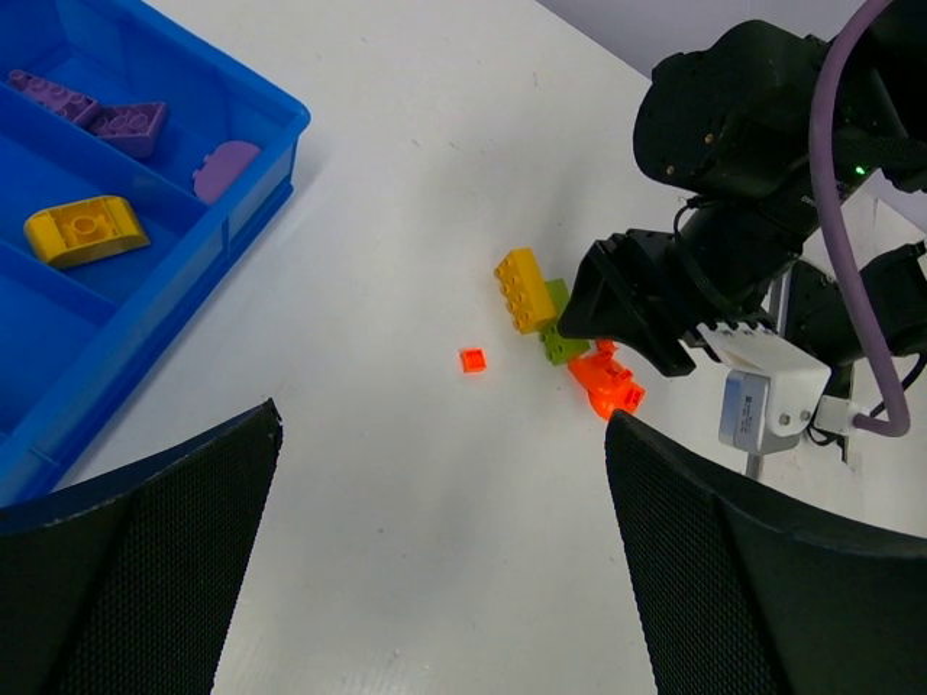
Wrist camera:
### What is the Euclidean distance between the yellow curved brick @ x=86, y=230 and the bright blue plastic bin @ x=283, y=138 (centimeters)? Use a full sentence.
The segment joining the yellow curved brick @ x=86, y=230 and the bright blue plastic bin @ x=283, y=138 has a length of 14.0 cm.

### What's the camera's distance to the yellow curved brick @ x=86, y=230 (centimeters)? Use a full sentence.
From where the picture was taken, the yellow curved brick @ x=86, y=230 is about 35.9 cm away.

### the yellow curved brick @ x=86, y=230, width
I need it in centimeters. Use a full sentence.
The width across the yellow curved brick @ x=86, y=230 works out to 3.9 cm.

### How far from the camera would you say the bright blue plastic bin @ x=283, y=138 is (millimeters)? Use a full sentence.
Measured from the camera, the bright blue plastic bin @ x=283, y=138 is 357 mm away.

